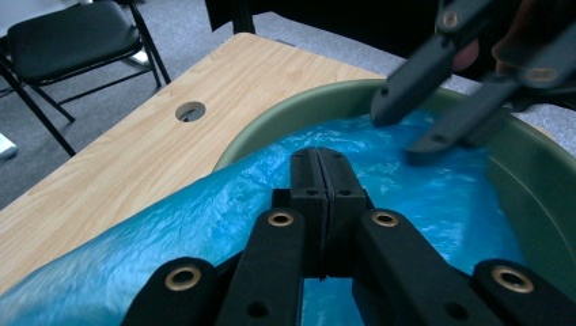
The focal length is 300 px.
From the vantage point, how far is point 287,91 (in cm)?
51.4

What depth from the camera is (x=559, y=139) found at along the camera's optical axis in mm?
1213

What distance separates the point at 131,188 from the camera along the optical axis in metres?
0.398

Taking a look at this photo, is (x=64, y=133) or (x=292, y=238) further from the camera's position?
(x=64, y=133)

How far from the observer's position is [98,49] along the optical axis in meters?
0.929

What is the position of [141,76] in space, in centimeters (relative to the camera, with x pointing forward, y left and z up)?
(153.1, 76.2, 45.2)

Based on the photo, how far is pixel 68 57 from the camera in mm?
900

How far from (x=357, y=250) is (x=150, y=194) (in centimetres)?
37.5

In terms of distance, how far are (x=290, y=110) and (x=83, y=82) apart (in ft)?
5.675

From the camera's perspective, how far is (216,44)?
170.9 centimetres

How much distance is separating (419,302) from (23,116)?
1.867 meters

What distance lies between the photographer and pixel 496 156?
0.658ft

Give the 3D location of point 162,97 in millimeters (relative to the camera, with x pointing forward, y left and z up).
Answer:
(514, 220, 116)

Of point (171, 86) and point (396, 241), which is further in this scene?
point (171, 86)

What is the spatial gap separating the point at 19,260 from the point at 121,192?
12.7 centimetres

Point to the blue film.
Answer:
[203, 218]

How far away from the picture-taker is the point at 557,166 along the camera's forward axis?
0.562 feet

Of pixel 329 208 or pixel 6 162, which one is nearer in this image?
pixel 329 208
